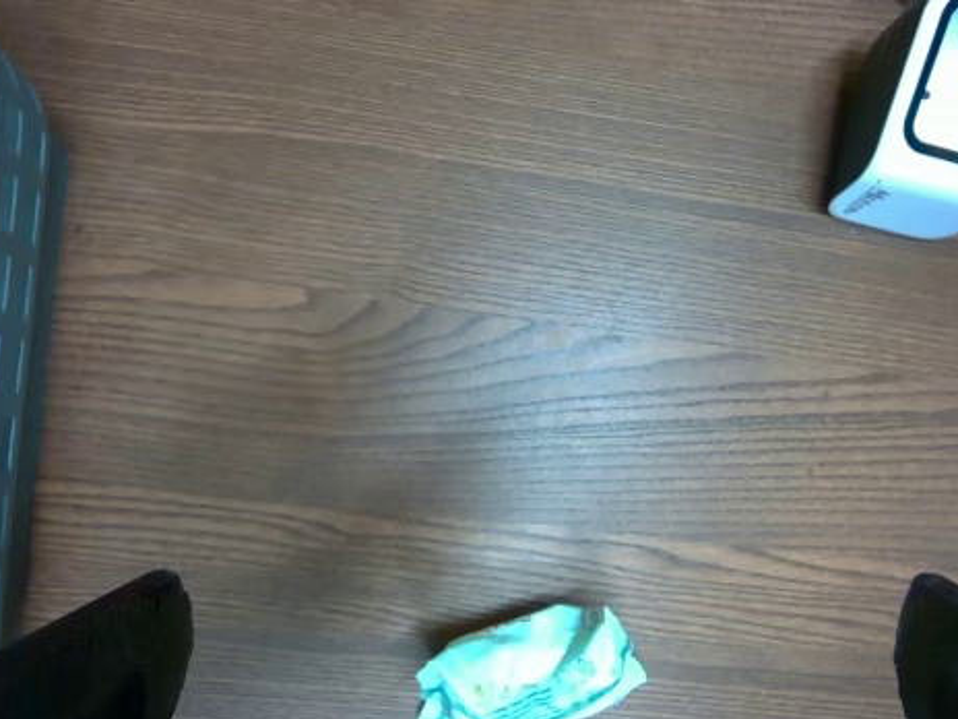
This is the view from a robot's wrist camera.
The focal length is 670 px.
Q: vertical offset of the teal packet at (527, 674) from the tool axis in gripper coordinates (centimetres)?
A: Down: 22.1 centimetres
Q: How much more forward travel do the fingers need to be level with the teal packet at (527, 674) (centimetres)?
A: About 17.3 centimetres
